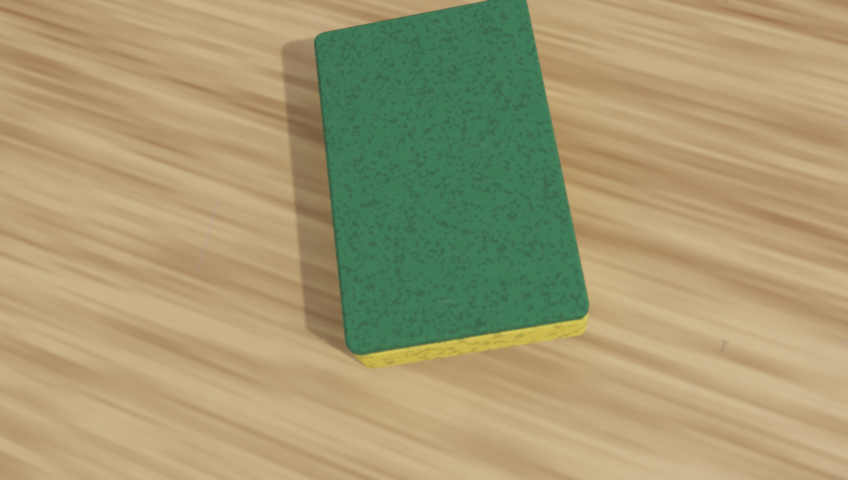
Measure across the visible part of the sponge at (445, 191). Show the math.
Actual span ≈ 10.1 cm
Opposite edges: (417, 14), (472, 352)
Apparent span = √((472 - 417)² + (352 - 14)²) = 342 px
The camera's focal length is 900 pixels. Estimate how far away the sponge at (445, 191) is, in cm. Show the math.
Distance = focal length · actual span / apparent span = 900 · 10.1 / 342 = 26.6 cm
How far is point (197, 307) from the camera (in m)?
0.271
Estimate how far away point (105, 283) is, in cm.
27.8
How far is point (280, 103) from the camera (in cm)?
29.2
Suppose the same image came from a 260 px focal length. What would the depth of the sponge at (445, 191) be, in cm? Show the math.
Distance = focal length · actual span / apparent span = 260 · 10.1 / 342 = 7.7 cm
